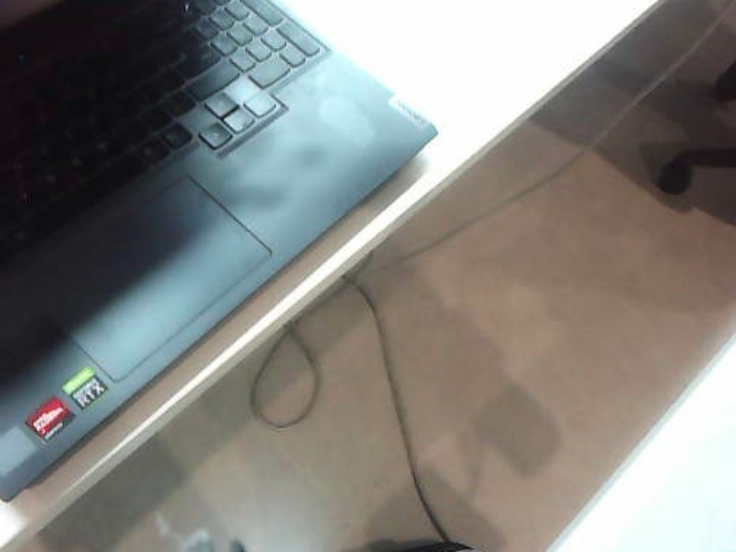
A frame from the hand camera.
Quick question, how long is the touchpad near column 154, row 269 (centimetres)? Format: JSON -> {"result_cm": 11.6}
